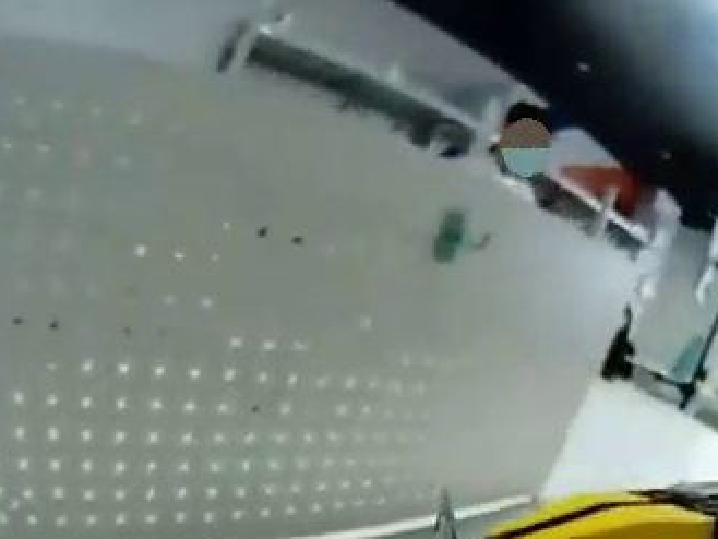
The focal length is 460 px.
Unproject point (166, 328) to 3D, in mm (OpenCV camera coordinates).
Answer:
(-128, 33, 288)

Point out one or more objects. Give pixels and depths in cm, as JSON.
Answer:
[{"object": "white pegboard", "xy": [234, 341], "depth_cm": 31.4}]

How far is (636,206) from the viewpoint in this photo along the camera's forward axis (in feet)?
13.749

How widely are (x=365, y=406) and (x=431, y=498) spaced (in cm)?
17.4

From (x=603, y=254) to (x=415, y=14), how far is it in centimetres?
300.4

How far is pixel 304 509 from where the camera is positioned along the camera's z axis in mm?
381

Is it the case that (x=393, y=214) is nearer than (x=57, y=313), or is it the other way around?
(x=57, y=313)

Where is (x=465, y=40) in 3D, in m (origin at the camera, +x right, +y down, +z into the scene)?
(0.695, -1.729, 3.073)

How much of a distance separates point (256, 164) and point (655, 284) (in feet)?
17.424

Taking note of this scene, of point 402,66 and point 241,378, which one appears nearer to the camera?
point 241,378

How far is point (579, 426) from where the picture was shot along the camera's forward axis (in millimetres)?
998

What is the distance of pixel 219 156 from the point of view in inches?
10.95

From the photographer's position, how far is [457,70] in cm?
316.6

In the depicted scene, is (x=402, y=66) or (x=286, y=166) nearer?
(x=286, y=166)

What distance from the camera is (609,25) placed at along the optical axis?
2.282 metres

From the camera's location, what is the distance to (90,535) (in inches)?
11.00

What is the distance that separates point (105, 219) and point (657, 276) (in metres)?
5.390

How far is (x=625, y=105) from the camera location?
309.7 cm
